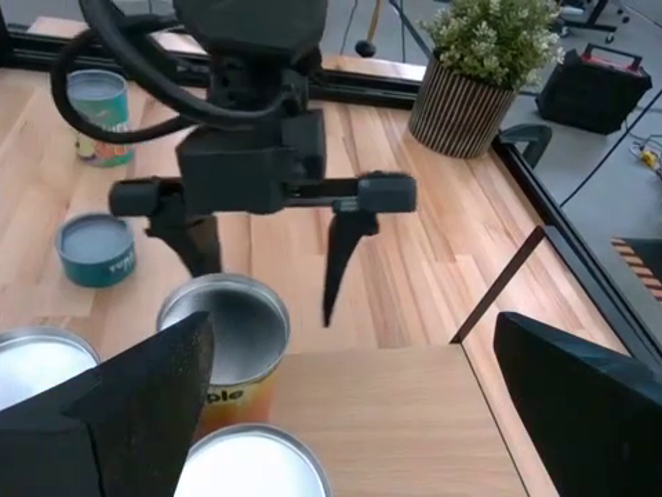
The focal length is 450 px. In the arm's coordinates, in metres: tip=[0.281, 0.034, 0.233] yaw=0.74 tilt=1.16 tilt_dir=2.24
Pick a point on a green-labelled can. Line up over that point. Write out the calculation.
Green-labelled can: pixel (94, 239)
Where the gripper would land: (296, 487)
Offset right in the picture ≈ -0.178 m
Offset up in the picture ≈ 0.229 m
Picture right, in the arm's axes = (cos(yaw), sin(yaw)) = (cos(0.74), sin(0.74)) = (0.738, 0.674)
Picture up, in the arm's axes = (-sin(yaw), cos(yaw)) = (-0.674, 0.738)
Move = offset right × picture right + offset up × picture up = -0.178 × (0.738, 0.674) + 0.229 × (-0.674, 0.738) = (-0.286, 0.049) m
New position = tip + move = (0.281, 0.034) + (-0.286, 0.049) = (-0.005, 0.083) m
Distance to move = √((-0.286)² + 0.049²) = 0.290 m
Lined up before moving (within 0.02 m)? 0.290 ≥ 0.02, so no
